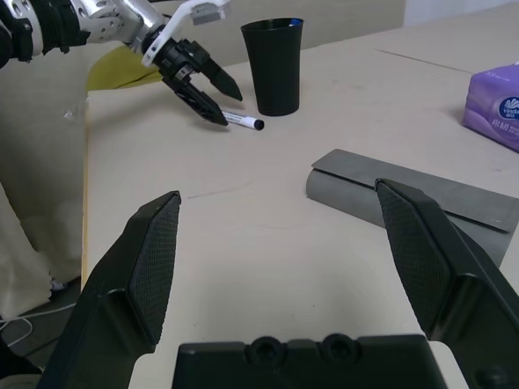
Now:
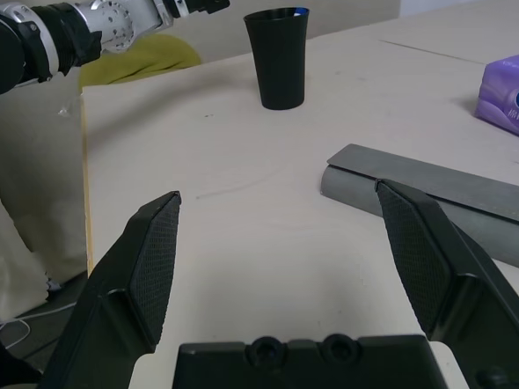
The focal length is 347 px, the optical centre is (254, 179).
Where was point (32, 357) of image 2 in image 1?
[34, 355]
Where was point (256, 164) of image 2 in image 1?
[247, 167]
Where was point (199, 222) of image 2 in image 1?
[188, 221]
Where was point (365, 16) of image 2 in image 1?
[369, 25]
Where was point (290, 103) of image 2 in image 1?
[285, 110]
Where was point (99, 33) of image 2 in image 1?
moved
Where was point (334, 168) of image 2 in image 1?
[319, 172]
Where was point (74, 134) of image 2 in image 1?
[81, 137]
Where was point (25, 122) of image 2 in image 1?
[34, 125]
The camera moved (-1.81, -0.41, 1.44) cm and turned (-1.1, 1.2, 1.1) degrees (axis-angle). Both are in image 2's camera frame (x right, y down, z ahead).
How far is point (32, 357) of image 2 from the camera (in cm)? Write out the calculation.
Match in image 1: (34, 355)
Lens distortion: small
With the camera's turn undone = (34, 355) rotated by (1.1, -1.2, -1.1) degrees = (29, 353)
Disparity in y = 353 - 357 = -4 px, too small to triangulate
Depth: about 105.9 cm
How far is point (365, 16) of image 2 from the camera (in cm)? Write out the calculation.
Match in image 1: (369, 25)
Lens distortion: small
With the camera's turn undone = (369, 25) rotated by (1.1, -1.2, -1.1) degrees = (359, 16)
Disparity in x = 359 - 365 = -6 px, too small to triangulate
Depth: about 138.9 cm
